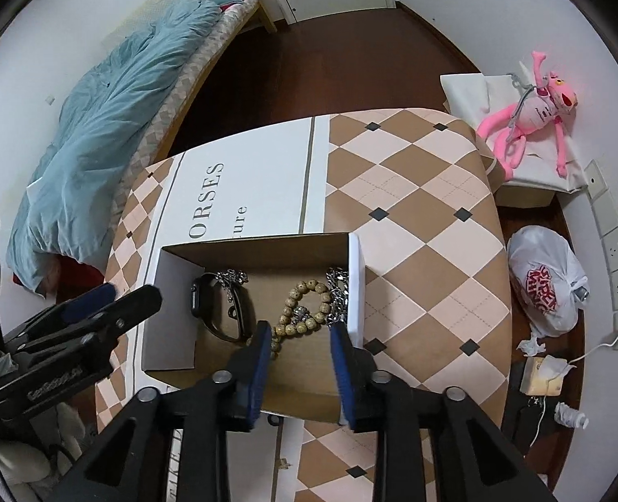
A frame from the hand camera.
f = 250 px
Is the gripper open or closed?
It is open.
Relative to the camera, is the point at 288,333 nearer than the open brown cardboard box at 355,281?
no
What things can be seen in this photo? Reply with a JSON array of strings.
["black gripper", "open cardboard box", "black watch", "beaded bracelet", "silver-coloured chain", "table with a diamond pattern", "bed with blue bedding", "pink plush toy", "white plastic bag", "white cable", "wall sockets"]
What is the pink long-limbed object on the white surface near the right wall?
It is a pink plush toy that looks like a cartoon panther.
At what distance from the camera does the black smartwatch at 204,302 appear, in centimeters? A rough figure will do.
roughly 23 cm
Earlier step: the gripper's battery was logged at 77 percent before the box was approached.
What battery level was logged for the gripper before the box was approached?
The gripper's battery was logged at 77 percent.
